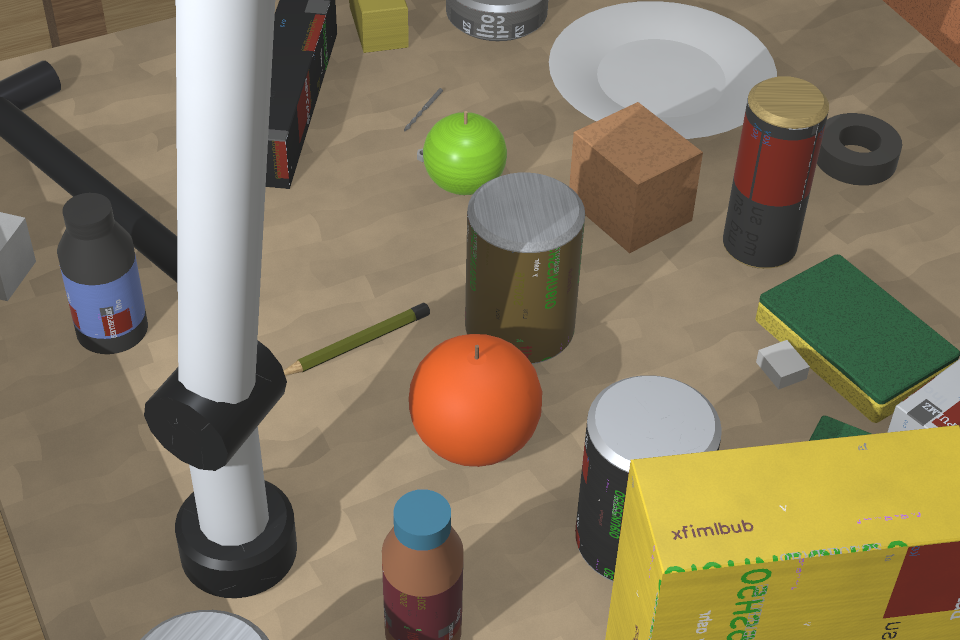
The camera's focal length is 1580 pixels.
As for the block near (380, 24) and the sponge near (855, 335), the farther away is the block.
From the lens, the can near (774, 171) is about 104 centimetres away.
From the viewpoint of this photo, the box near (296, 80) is 117 centimetres away.
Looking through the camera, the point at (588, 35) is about 128 centimetres away.
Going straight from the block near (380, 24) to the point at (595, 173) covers 26 centimetres.
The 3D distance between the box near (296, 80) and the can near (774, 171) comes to 37 centimetres.
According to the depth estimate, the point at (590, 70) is 126 centimetres from the camera.
